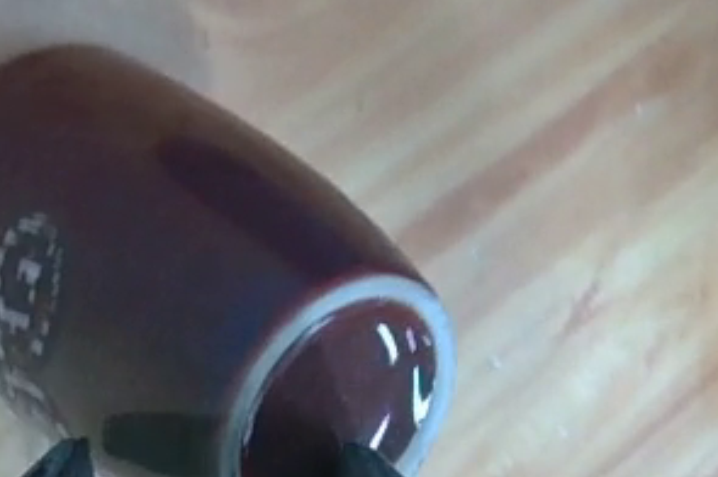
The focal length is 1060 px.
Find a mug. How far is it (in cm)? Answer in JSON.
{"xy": [156, 283], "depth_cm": 14.3}
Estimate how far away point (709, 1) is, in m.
0.30
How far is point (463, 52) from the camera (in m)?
0.25
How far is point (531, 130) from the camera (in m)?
0.28
